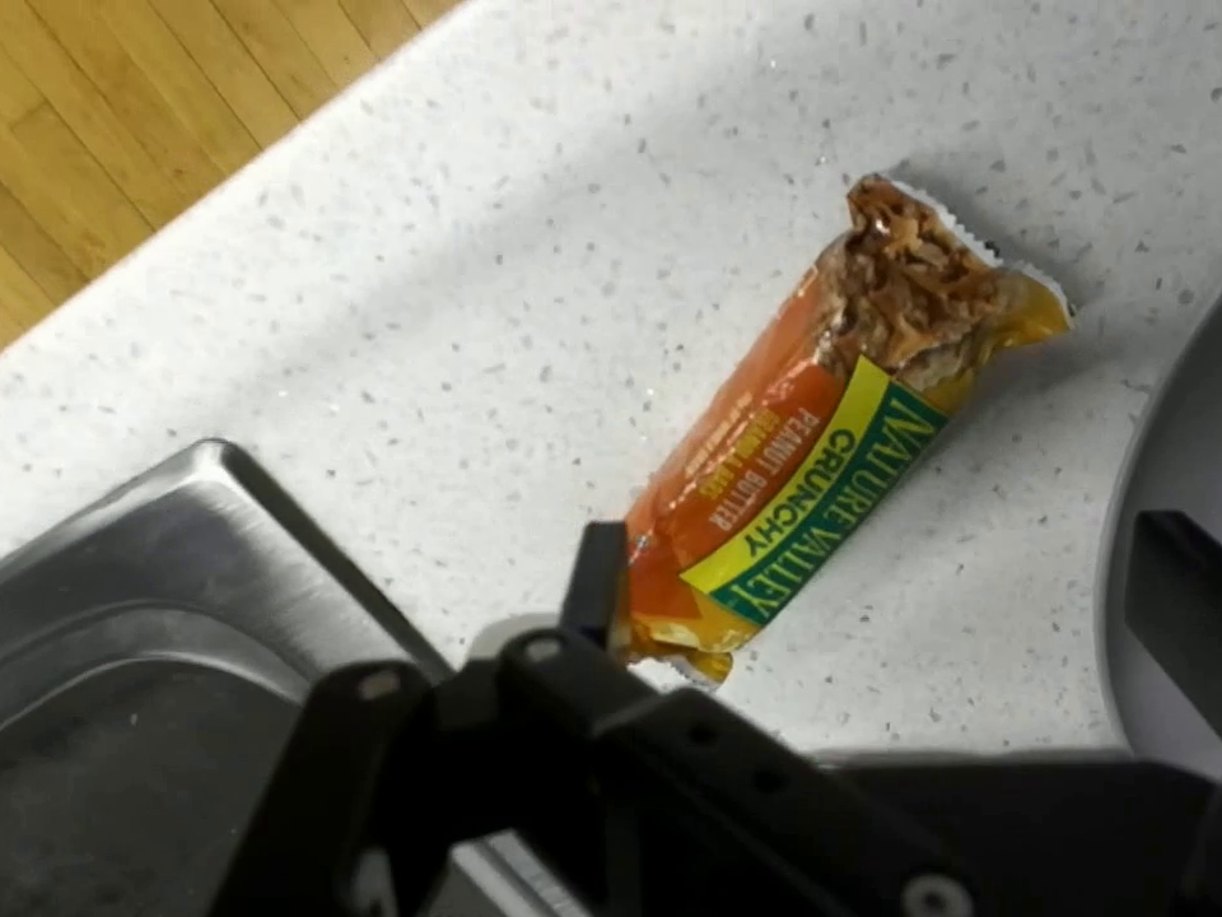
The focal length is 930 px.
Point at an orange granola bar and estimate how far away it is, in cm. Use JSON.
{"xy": [798, 446], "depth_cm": 19.6}
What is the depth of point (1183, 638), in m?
0.14
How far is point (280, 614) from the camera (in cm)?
25.0
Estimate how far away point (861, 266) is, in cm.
18.5
